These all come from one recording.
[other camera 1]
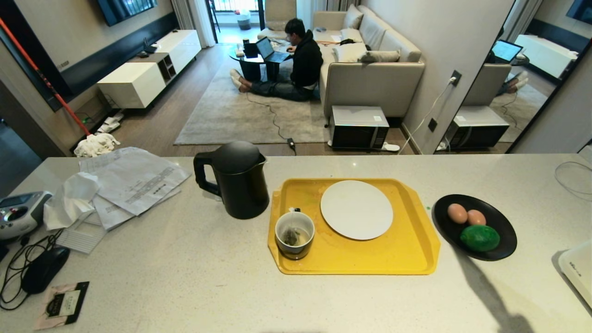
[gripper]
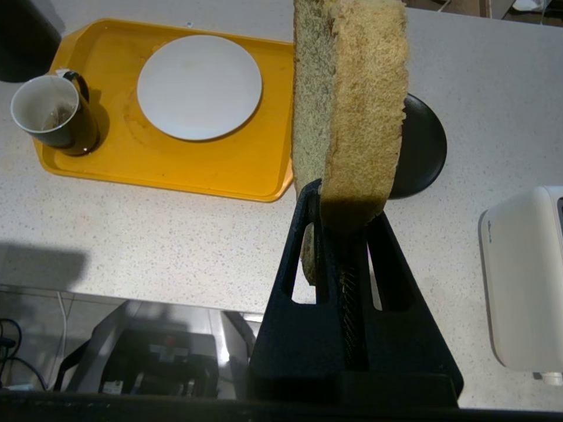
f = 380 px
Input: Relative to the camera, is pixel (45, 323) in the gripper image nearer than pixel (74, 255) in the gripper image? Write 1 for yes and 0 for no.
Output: 0
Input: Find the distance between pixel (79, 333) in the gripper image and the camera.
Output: 133.9 centimetres
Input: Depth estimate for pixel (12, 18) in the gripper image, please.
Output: 57.8 centimetres
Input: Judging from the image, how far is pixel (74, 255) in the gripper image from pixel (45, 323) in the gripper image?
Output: 99.9 centimetres
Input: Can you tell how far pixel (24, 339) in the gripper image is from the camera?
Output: 133.7 centimetres
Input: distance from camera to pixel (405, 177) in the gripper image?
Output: 60.4 centimetres
